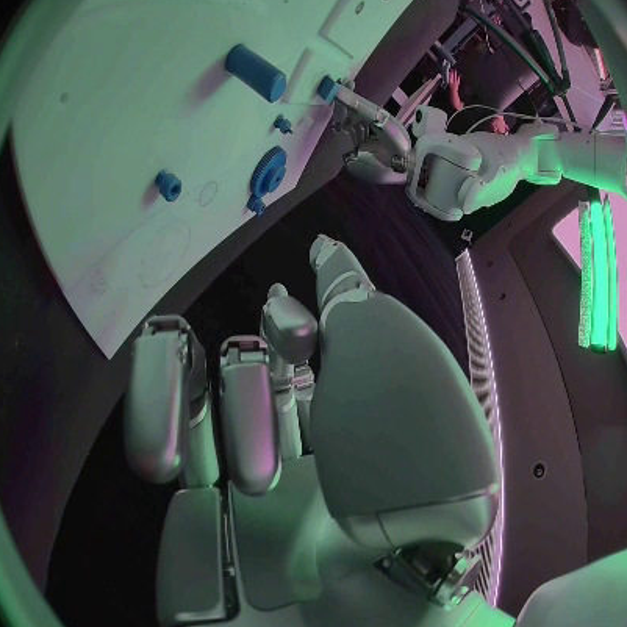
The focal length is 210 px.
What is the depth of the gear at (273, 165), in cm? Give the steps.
Actual size ≈ 6.1 cm
Edges: (253, 195), (284, 150)
Size in pixels = √((284 − 253)² + (195 − 150)²) = 55 px
Depth = focal length × actual size ÷ size in pixels = 210 × 6.1 ÷ 55 = 23.3 cm
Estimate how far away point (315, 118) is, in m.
0.247
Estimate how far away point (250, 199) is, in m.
0.245
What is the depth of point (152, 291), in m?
0.162
